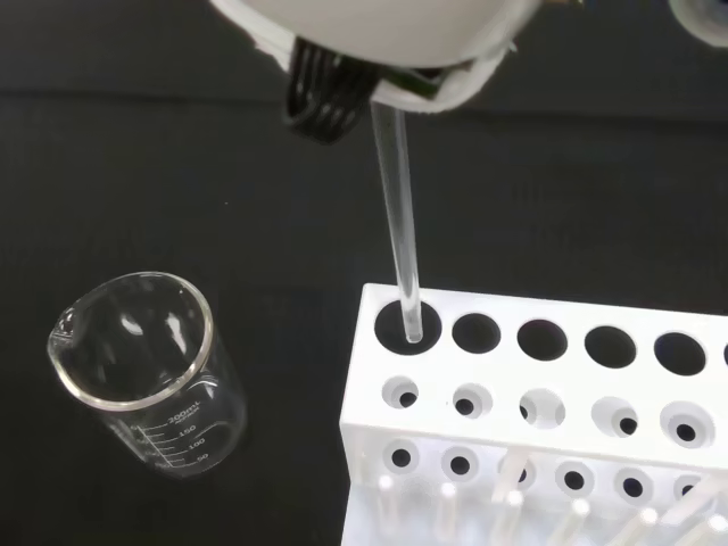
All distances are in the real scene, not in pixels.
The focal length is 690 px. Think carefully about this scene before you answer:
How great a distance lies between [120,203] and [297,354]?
0.176m

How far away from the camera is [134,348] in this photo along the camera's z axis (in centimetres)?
35.5

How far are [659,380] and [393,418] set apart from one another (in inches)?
4.47

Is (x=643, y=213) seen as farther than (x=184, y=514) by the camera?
Yes

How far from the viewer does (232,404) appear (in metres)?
0.355

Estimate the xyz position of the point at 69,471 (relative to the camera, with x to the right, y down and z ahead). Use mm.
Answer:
(-159, 106, 374)

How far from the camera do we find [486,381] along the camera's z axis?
0.979ft

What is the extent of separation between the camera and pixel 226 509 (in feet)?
1.180

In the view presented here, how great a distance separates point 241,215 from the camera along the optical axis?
0.470 metres

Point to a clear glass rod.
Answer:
(399, 228)

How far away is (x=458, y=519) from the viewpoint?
34.8cm

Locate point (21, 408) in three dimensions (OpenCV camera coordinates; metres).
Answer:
(-0.195, 0.076, 0.396)

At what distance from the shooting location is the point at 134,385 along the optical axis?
1.203ft

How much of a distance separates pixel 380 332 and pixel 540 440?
0.089 m

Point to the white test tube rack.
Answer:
(536, 377)

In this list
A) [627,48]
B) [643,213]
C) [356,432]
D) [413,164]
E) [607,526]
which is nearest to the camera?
[356,432]

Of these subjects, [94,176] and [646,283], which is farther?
[94,176]

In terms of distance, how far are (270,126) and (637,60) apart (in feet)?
0.941

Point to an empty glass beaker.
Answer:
(148, 369)

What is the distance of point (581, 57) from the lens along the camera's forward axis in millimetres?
546
